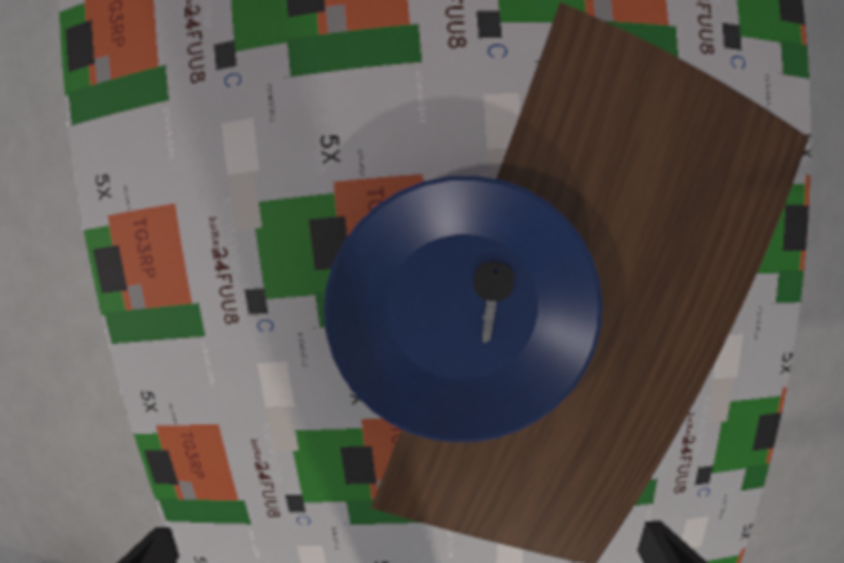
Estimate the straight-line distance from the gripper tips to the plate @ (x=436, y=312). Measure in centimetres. 25.8 cm
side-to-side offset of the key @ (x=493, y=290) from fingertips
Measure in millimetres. right by 57 mm
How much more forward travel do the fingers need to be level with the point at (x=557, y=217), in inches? 9.2 in
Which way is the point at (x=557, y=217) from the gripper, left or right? right
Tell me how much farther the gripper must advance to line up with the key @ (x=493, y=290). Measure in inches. 9.9 in
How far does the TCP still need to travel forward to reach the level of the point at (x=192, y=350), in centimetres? 26.9 cm
